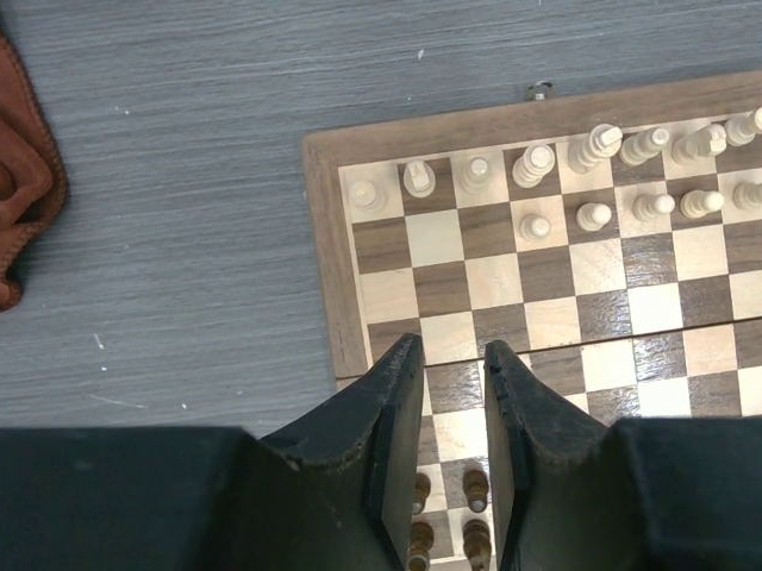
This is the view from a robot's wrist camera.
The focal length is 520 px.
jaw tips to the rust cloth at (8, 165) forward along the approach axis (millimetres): 169
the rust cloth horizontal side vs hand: left
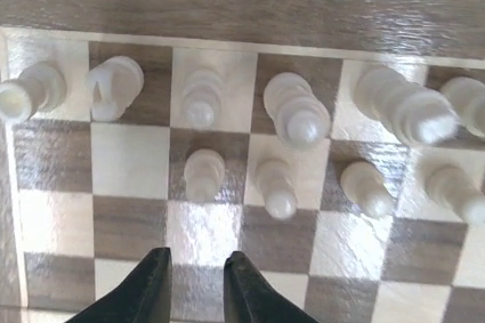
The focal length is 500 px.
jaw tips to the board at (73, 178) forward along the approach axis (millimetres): 53
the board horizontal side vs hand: left
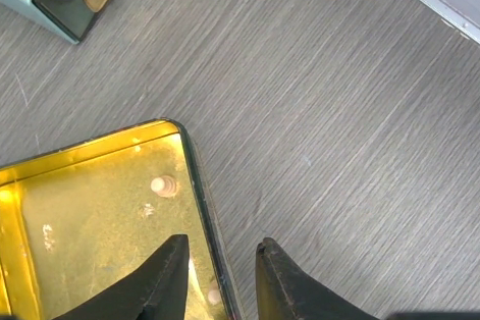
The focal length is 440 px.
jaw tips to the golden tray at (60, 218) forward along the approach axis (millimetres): 118
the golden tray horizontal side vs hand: left
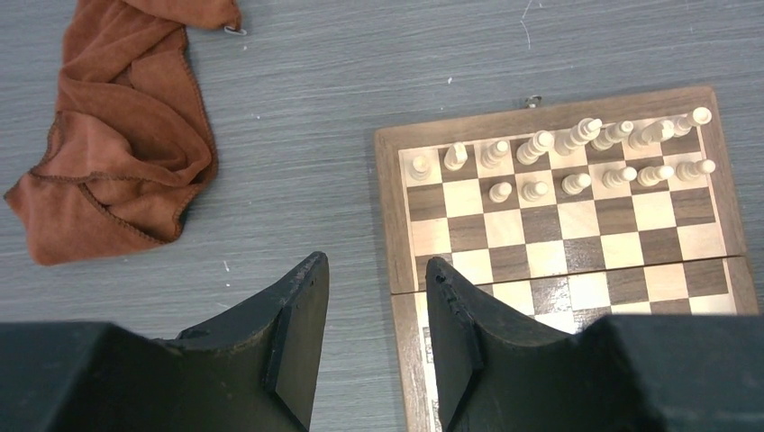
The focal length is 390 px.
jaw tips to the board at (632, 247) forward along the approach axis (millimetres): 102
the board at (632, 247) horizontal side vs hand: right
